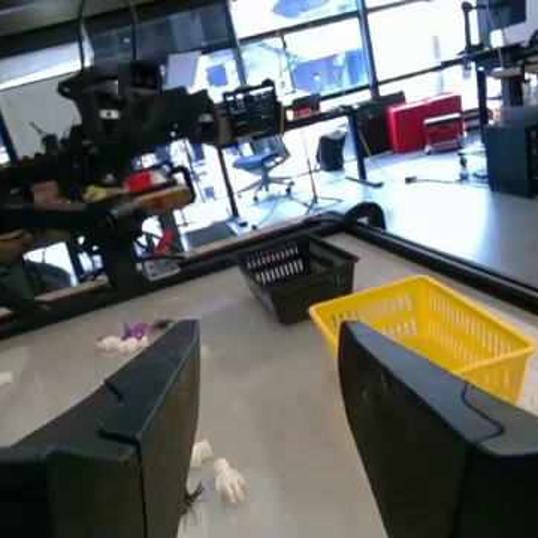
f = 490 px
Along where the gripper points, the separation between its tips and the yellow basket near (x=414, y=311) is 30.2 centimetres.
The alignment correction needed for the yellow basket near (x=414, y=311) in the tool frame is 14.8 centimetres to the right and 13.5 centimetres down.
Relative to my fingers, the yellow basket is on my right.
